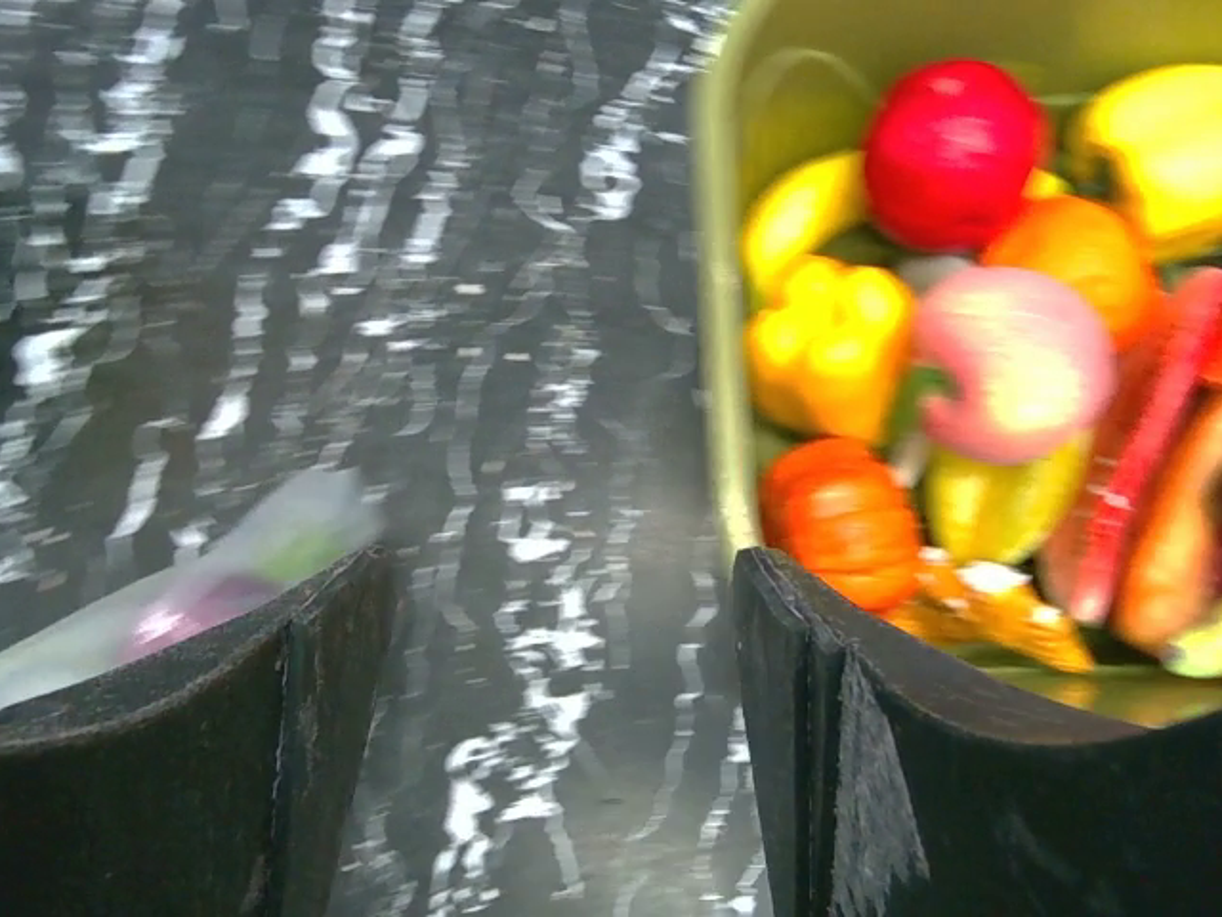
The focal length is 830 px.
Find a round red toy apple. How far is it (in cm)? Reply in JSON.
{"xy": [957, 134], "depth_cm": 30.9}
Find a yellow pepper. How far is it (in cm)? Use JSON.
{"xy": [1209, 132], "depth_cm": 33.1}
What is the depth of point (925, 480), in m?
0.349
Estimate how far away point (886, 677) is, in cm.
8.4
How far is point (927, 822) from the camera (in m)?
0.066
